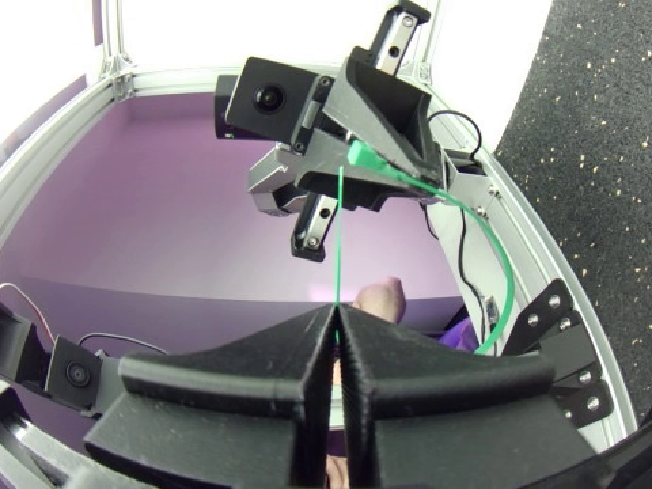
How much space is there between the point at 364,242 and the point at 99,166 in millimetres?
2119

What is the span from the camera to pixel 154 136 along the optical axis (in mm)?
2322

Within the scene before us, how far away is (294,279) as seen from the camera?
1.53m

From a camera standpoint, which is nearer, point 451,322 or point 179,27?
point 179,27

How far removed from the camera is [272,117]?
0.17m

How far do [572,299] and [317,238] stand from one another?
0.26 meters

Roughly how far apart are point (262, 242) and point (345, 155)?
1581 mm

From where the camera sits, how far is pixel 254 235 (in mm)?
1691

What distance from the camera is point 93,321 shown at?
139.5 cm

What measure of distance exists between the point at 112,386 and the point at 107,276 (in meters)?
1.54

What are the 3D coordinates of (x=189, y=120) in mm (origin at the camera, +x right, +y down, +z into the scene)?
(-1333, -1180, 2605)

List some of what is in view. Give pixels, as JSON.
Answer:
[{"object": "strap", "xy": [338, 245]}]

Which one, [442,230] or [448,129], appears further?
[442,230]

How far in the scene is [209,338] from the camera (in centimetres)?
157.2

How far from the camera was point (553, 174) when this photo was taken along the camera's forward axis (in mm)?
282

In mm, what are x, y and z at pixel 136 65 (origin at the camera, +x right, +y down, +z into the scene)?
(-466, -421, 549)

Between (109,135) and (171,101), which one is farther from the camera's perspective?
(171,101)

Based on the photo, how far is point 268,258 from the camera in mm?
1592
